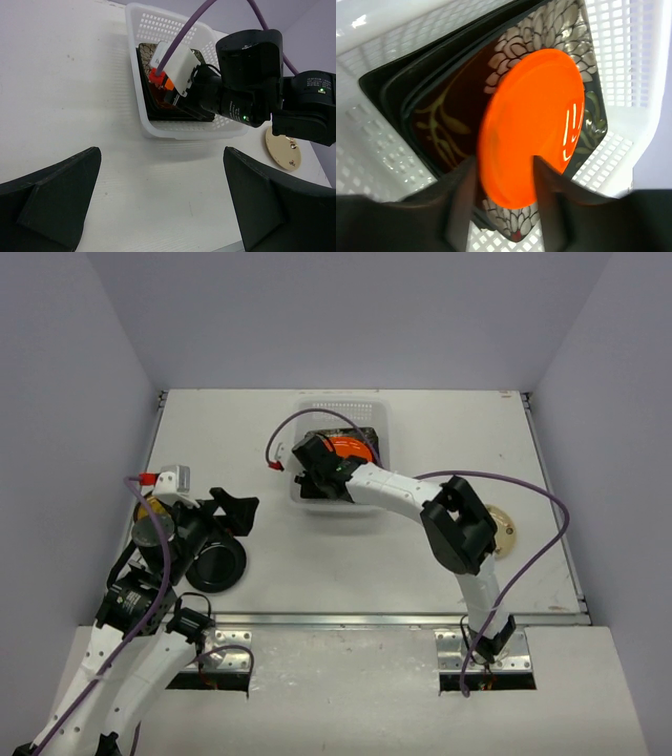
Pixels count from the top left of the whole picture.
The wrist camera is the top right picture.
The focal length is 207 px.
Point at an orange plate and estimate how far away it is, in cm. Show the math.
Location: (532, 126)
Opposite edges: (502, 206), (559, 50)
Span in the image = √((559 − 502)² + (206 − 50)²) = 166 px
Physical span ≈ 14.1 cm
Depth = focal length × physical span ÷ span in the image = 207 × 14.1 ÷ 166 = 17.6 cm
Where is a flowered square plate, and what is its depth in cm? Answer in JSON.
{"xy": [505, 48], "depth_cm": 15.7}
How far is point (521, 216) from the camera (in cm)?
22.2
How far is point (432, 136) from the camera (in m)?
0.139
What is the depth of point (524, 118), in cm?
17.3
